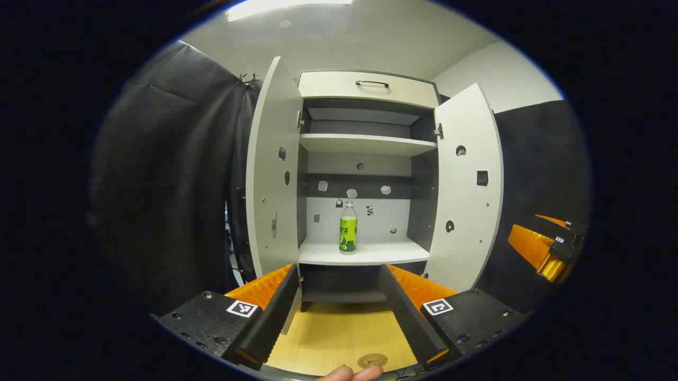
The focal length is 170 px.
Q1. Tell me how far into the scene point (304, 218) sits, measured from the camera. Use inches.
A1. 28.4

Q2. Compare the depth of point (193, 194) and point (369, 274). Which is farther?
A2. point (369, 274)

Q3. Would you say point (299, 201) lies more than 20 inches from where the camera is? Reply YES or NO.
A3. YES

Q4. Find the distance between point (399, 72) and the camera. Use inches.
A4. 55.3

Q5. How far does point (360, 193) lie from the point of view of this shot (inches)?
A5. 29.5

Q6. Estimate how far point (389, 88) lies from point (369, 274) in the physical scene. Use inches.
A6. 34.3

